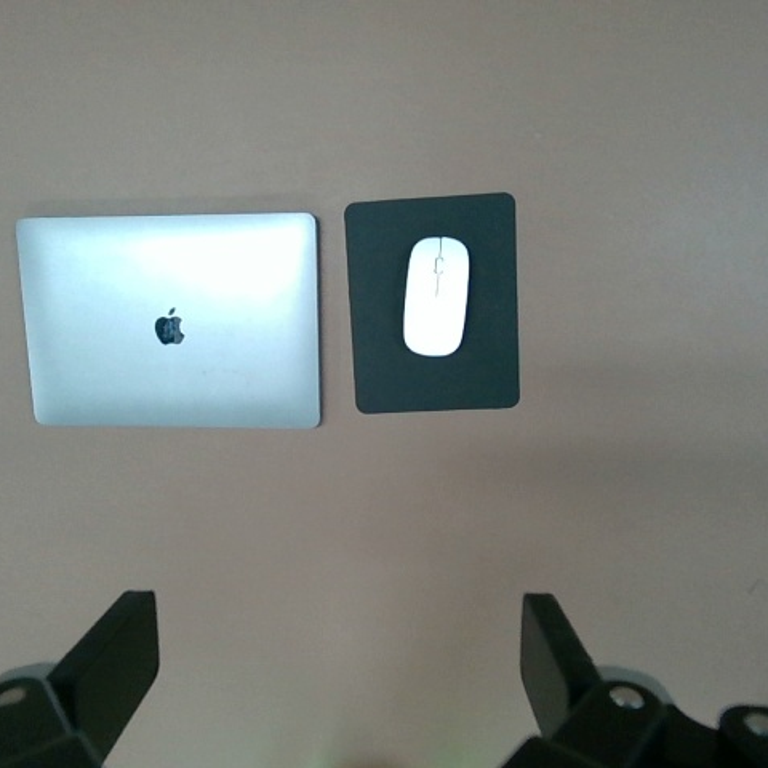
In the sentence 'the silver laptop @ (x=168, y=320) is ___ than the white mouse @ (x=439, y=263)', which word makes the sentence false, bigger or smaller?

Smaller

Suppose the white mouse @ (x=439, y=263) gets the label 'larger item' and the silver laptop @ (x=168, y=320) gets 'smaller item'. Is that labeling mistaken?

Yes

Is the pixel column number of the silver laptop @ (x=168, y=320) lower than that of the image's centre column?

Yes

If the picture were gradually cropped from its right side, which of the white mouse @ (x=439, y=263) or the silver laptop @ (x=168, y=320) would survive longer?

The silver laptop

